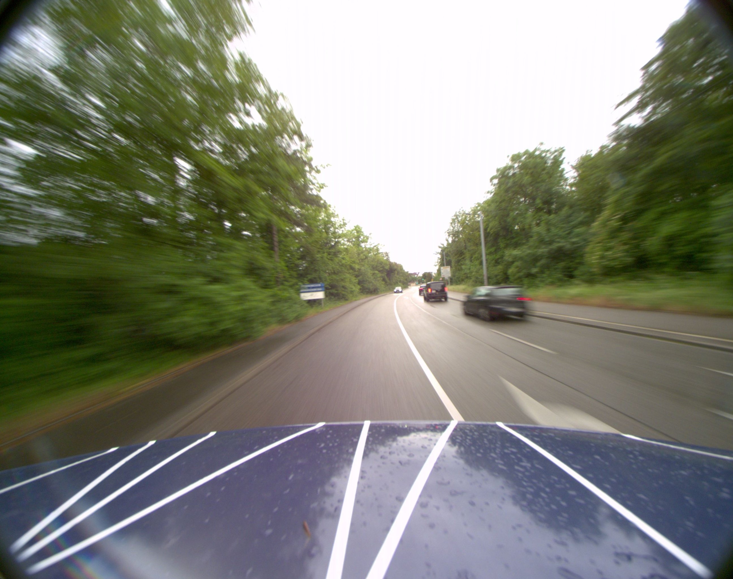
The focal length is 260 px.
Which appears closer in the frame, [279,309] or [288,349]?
[288,349]

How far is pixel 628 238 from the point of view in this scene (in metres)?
13.8

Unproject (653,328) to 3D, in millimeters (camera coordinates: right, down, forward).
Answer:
(8430, 1081, 7609)

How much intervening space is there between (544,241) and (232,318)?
72.6ft

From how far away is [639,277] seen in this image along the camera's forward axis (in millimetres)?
13957

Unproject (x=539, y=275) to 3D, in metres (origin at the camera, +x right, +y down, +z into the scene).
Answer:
(13.98, -1.37, 20.91)

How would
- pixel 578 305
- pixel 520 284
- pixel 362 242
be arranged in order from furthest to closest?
pixel 362 242 → pixel 520 284 → pixel 578 305

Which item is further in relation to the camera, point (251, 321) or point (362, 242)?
point (362, 242)

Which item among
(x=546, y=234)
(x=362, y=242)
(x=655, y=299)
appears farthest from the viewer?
(x=362, y=242)

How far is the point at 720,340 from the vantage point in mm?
6046

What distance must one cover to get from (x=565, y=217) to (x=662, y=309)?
51.1 ft

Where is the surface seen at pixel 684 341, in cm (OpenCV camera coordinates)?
(766, 120, 624)

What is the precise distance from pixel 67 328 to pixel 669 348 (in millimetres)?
12198

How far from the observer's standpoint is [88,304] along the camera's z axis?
4.47 meters

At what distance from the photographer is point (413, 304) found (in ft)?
78.5

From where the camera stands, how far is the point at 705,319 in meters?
7.69

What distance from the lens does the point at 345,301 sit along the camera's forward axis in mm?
26649

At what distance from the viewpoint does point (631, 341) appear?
22.6ft

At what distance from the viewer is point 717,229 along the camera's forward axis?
8877 millimetres

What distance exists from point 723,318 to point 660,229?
26.2ft

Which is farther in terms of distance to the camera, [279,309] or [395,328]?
[279,309]

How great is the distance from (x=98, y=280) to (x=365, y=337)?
673 cm

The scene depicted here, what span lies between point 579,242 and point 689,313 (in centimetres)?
1225
